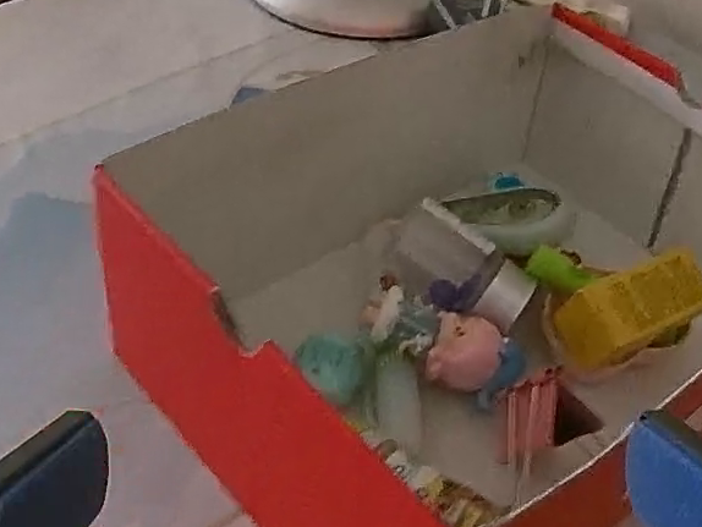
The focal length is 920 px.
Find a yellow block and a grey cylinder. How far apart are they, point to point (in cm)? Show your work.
Yellow block: pixel (636, 302), depth: about 37.4 cm
Grey cylinder: pixel (465, 265), depth: about 40.8 cm
Gap across the image: about 7.1 cm
Depth gap = 40.8 - 37.4 = 3.4 cm
Distance = sqrt(gap across the image^2 + depth gap^2) = sqrt(7.1^2 + 3.4^2) = 7.9 cm
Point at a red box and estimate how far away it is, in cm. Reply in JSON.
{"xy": [330, 431], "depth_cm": 25.7}
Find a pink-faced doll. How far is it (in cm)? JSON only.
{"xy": [465, 351], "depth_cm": 37.7}
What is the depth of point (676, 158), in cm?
45.2
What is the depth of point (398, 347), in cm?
38.7
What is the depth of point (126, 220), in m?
0.324
